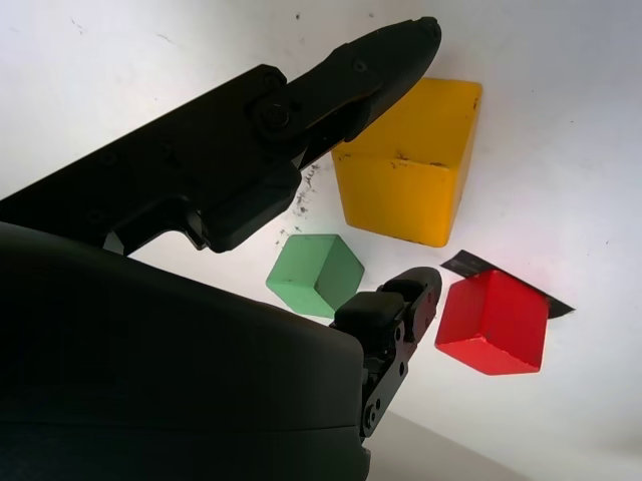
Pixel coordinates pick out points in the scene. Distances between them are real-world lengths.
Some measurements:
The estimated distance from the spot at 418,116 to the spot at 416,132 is 0.9 centimetres.
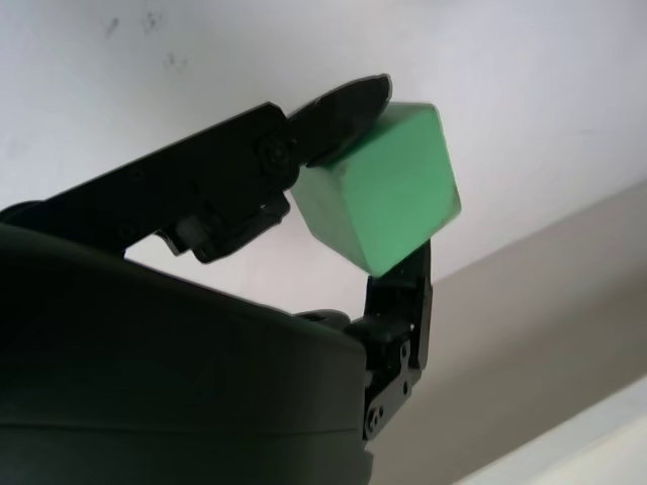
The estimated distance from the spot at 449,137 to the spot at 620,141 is 34.4 centimetres.
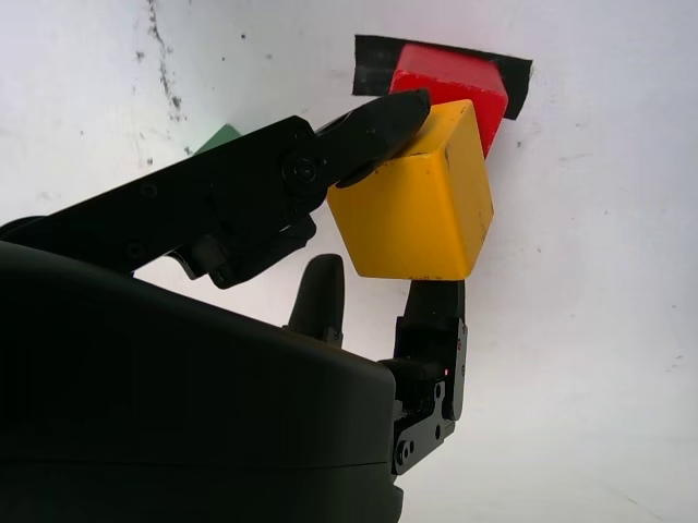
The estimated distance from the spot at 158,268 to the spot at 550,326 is 29.7 centimetres.
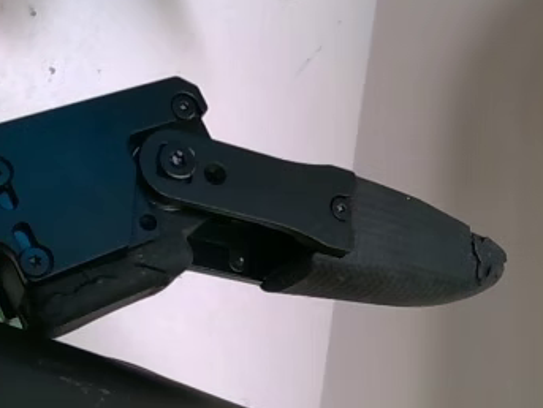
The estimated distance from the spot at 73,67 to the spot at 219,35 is 17.7 centimetres.
